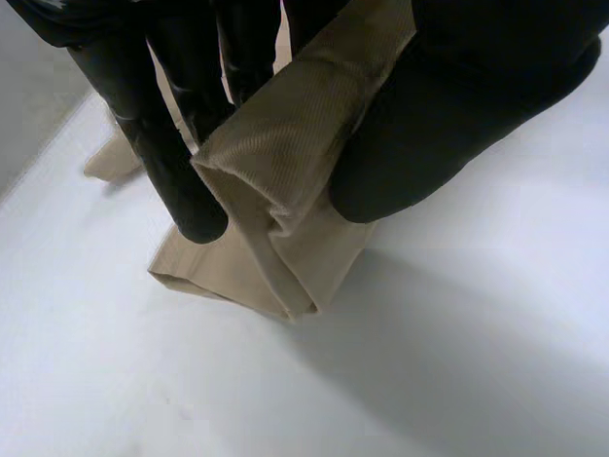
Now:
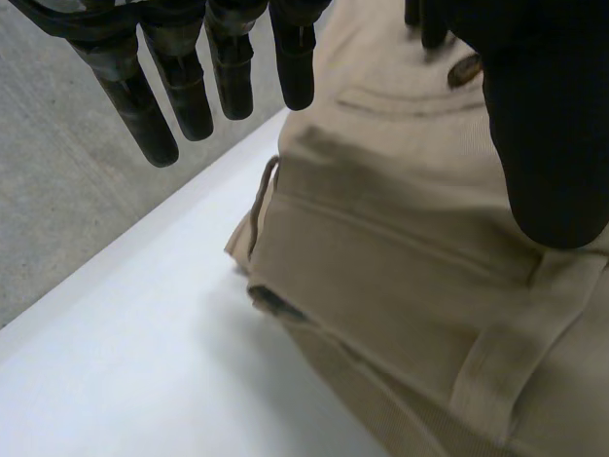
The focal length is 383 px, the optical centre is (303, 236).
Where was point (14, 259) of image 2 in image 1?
[0, 126]
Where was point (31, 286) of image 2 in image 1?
[24, 150]
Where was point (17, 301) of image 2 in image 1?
[16, 164]
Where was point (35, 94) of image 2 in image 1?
out of view
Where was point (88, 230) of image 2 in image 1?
[58, 92]
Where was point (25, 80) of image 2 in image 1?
out of view
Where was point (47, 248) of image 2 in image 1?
[26, 113]
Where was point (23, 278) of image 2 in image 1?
[15, 142]
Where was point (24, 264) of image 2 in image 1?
[11, 129]
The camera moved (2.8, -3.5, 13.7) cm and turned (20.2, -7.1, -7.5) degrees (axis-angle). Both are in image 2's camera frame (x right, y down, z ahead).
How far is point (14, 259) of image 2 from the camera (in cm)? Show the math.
Match in image 1: (0, 126)
Lens distortion: small
With the camera's turn undone = (0, 126) rotated by (-20.2, 7.1, 7.5) degrees = (89, 236)
Shift in x = 89 - 14 = 75 px
Pixels from centre = 89 - 303 = -214 px
Depth = (focal length × move right - pixels from centre × move ahead) / shift = (383 × 2.8 - (-214) × 13.7) / 75 = (1072.4 - (-2931.8)) / 75 = 4004.2 / 75 = 53.4 cm
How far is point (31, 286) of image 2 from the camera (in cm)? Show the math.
Match in image 1: (24, 150)
Lens distortion: small
With the camera's turn undone = (24, 150) rotated by (-20.2, 7.1, 7.5) degrees = (101, 259)
Shift in x = 101 - 31 = 70 px
Pixels from centre = 101 - 303 = -202 px
Depth = (focal length × move right - pixels from centre × move ahead) / shift = (383 × 2.8 - (-202) × 13.7) / 70 = (1072.4 - (-2767.4)) / 70 = 3839.8 / 70 = 54.9 cm
